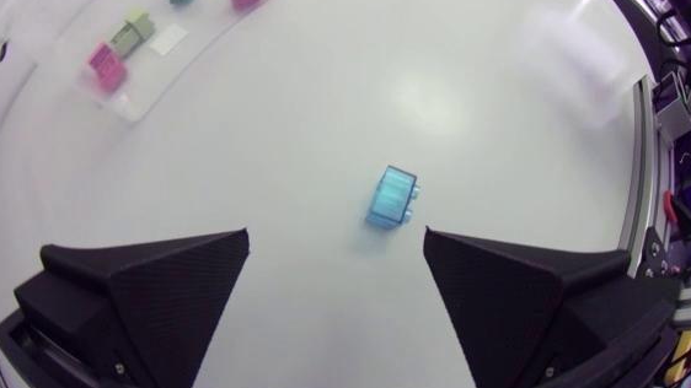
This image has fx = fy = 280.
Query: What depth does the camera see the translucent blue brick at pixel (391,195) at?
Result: about 16.9 centimetres
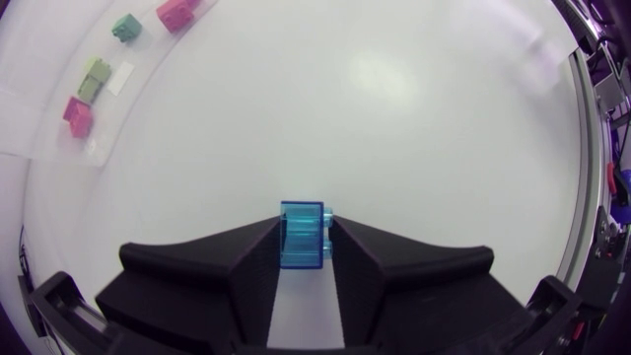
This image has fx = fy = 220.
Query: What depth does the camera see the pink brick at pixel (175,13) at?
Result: about 15.7 centimetres
